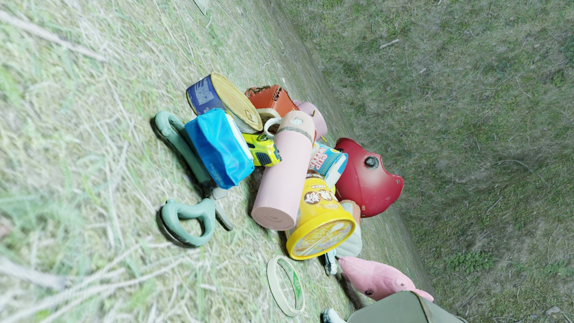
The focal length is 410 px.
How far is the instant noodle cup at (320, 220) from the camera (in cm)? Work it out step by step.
Endpoints: (306, 174), (352, 233)
Physical size ≈ 12.5 cm
Size in pixels = √((352 - 306)² + (233 - 174)²) = 75 px
Distance = focal length × physical size / size in pixels = 410 × 12.5 / 75 = 68.3 cm
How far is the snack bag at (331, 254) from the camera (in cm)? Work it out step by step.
Endpoints: (329, 187), (331, 275)
Physical size ≈ 17.6 cm
Size in pixels = √((331 - 329)² + (275 - 187)²) = 88 px
Distance = focal length × physical size / size in pixels = 410 × 17.6 / 88 = 82.0 cm
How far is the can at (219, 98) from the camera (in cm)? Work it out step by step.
Endpoints: (186, 92), (261, 119)
Physical size ≈ 12.6 cm
Size in pixels = √((261 - 186)² + (119 - 92)²) = 80 px
Distance = focal length × physical size / size in pixels = 410 × 12.6 / 80 = 64.6 cm
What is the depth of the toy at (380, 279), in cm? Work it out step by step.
Endpoints: (340, 267), (434, 298)
Physical size ≈ 19.7 cm
Size in pixels = √((434 - 340)² + (298 - 267)²) = 99 px
Distance = focal length × physical size / size in pixels = 410 × 19.7 / 99 = 81.6 cm
